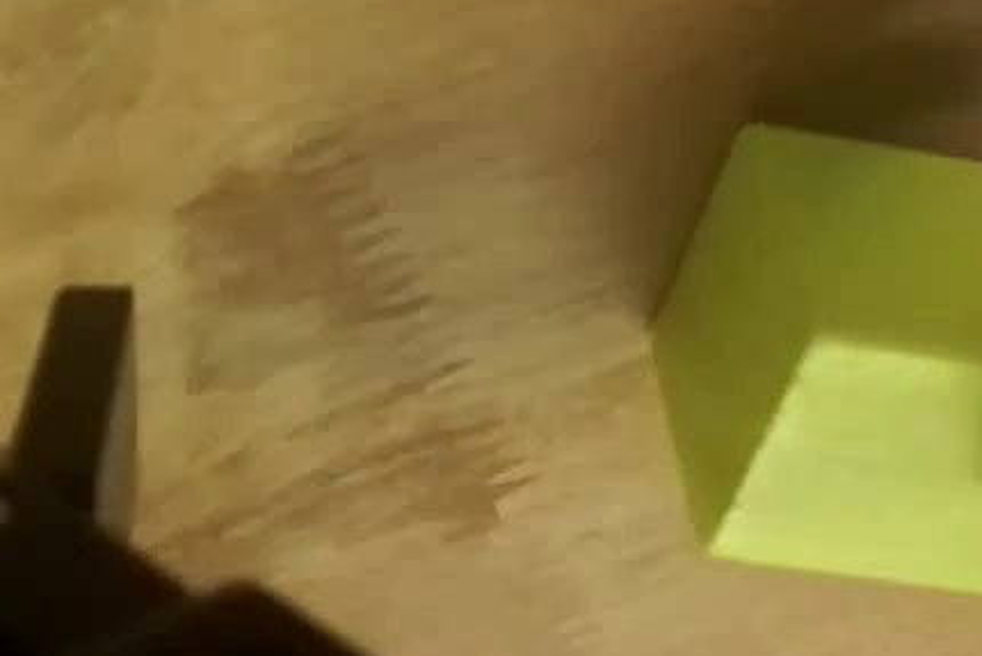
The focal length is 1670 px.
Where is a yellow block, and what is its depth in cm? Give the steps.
Pixel: (889, 280)
Opposite edges: (848, 571), (919, 154)
Apparent size = √((919 − 848)² + (571 − 154)²) = 423 px
Actual size ≈ 4.1 cm
Depth = focal length × actual size ÷ apparent size = 1670 × 4.1 ÷ 423 = 16.2 cm
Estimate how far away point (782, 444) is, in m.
0.15
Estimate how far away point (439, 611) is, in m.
0.20
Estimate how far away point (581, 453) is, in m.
0.19
